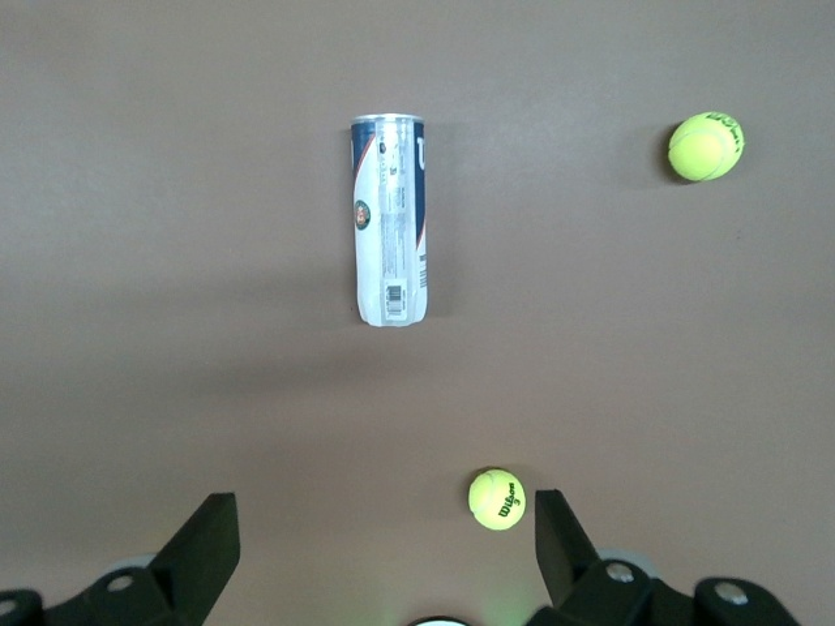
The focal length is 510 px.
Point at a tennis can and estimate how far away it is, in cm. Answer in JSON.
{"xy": [389, 219], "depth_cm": 49.5}
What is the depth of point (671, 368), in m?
0.60
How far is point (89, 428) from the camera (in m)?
0.63
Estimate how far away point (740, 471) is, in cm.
63.2
